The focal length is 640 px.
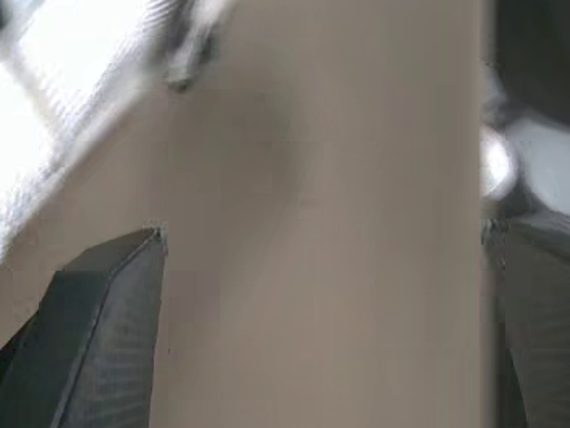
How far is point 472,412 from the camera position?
0.142 meters

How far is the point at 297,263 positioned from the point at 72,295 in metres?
0.070

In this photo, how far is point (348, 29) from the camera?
6.98 inches

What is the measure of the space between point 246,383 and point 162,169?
0.046m

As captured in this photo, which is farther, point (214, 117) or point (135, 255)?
point (214, 117)

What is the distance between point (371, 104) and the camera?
0.169 m

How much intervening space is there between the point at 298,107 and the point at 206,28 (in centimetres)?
2.9

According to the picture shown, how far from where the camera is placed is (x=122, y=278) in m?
0.079

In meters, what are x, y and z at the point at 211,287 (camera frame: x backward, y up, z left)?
(-0.125, -0.014, 0.014)

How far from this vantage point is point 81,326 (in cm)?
6.8

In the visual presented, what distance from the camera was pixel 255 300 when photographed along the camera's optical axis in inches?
5.07

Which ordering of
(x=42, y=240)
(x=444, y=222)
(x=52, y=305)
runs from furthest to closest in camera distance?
(x=444, y=222)
(x=42, y=240)
(x=52, y=305)

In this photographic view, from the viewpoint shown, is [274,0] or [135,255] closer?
[135,255]

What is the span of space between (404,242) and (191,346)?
0.199 ft

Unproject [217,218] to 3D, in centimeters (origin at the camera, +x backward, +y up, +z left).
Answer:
(-13.3, -0.1, 1.4)

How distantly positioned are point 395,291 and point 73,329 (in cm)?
9.3

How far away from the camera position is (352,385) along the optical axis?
0.430 feet

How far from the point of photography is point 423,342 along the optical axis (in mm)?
144

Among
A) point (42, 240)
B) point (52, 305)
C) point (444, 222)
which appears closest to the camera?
point (52, 305)

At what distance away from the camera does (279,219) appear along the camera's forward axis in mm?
140

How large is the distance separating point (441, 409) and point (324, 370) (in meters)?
0.030

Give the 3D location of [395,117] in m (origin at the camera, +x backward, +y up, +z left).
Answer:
(-0.171, 0.026, -0.030)
